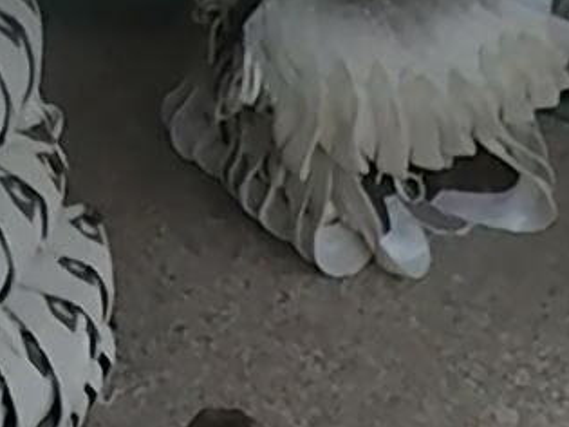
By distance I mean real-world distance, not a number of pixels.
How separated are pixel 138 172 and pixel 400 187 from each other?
1.163ft

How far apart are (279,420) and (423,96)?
0.425 meters

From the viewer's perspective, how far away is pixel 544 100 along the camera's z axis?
132.3 cm

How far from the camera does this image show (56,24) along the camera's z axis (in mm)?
1588

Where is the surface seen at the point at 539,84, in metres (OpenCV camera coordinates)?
(0.312, -0.157, 1.312)

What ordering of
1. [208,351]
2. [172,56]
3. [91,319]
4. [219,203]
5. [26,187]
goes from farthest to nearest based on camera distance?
[172,56] > [219,203] > [208,351] > [91,319] > [26,187]

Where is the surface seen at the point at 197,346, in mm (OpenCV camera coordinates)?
(-98, 150, 1159)

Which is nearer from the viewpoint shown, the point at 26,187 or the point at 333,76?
the point at 26,187

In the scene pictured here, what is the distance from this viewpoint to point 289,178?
1274 mm

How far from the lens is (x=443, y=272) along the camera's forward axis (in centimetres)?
128.2

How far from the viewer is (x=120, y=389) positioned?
109.3 centimetres

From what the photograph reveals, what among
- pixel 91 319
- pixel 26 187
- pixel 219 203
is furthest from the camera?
pixel 219 203

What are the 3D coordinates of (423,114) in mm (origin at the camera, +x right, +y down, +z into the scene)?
(163, -115, 1250)

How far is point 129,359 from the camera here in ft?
3.688

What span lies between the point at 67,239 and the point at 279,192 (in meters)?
0.404

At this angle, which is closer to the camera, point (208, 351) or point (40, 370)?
point (40, 370)

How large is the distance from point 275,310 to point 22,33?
1.674 feet

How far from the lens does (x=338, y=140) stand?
3.967 ft

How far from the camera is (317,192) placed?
126.5cm

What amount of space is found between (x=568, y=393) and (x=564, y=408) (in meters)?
0.022

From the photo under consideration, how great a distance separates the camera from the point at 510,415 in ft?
3.616

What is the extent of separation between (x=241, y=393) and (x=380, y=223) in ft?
0.961

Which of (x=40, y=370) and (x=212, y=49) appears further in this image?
(x=212, y=49)
